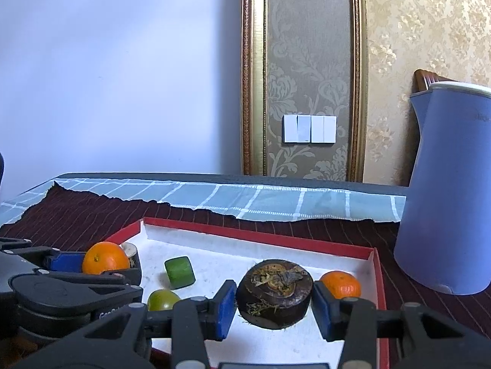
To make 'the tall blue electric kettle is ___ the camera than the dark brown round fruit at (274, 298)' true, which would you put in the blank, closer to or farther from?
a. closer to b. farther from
b.
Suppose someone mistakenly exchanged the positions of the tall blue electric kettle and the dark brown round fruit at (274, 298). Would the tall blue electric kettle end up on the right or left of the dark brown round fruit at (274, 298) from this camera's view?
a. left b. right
a.
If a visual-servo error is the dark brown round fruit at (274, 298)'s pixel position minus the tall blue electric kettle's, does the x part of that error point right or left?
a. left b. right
a.
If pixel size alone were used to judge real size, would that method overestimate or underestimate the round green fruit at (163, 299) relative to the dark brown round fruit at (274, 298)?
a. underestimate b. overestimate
a.
